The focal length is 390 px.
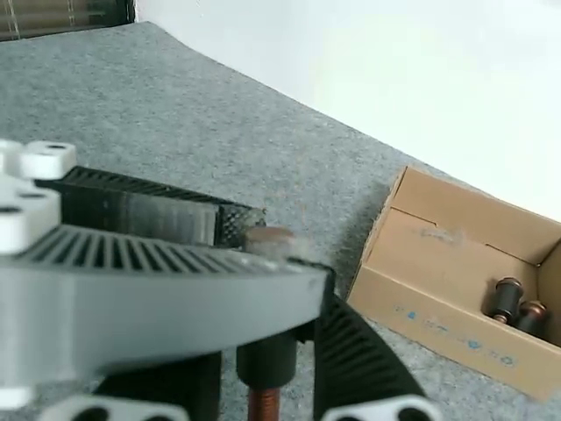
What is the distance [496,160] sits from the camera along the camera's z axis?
46.6 centimetres

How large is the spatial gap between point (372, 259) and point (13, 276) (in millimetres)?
313

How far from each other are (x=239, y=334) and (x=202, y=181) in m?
0.34

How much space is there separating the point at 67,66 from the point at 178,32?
8.22 inches

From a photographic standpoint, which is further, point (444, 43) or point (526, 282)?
point (444, 43)

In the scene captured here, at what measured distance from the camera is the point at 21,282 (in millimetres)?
61

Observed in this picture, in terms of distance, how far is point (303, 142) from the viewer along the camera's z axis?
50.0 centimetres

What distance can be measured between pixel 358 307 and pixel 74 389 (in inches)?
7.50

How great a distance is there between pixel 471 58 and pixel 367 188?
0.18m

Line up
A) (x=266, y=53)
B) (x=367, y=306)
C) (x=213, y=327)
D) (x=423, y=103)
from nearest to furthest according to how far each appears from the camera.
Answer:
1. (x=213, y=327)
2. (x=367, y=306)
3. (x=423, y=103)
4. (x=266, y=53)

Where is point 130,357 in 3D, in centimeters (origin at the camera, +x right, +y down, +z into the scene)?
(-2.8, 2.5, 6.8)

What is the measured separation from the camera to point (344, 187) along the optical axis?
0.44m

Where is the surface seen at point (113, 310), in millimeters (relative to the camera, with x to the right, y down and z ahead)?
(-30, 17, 66)

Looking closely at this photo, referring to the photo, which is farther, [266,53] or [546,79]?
[266,53]

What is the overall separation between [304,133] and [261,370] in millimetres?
428

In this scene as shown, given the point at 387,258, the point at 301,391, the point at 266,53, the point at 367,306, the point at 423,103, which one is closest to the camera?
the point at 301,391

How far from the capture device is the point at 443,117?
0.48m

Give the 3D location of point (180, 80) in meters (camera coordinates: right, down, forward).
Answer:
(-0.163, -0.190, 0.576)

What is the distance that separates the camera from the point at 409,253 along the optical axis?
1.197ft

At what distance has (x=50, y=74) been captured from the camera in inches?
20.34

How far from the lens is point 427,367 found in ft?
0.91

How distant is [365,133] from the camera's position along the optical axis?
0.55 m

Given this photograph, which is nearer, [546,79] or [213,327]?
[213,327]
